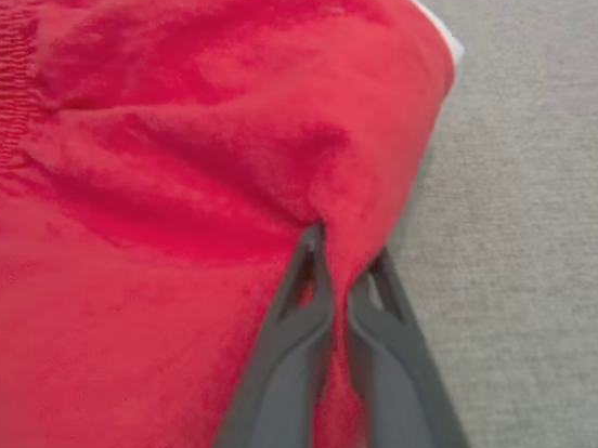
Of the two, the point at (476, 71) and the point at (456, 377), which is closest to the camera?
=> That would be the point at (456, 377).
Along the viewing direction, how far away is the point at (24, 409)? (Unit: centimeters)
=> Somewhere near 11.5 cm.
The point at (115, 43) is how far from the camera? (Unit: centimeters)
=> It's 14.2 cm away.
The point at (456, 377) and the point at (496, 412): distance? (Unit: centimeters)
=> Roughly 1.2 cm in a straight line.
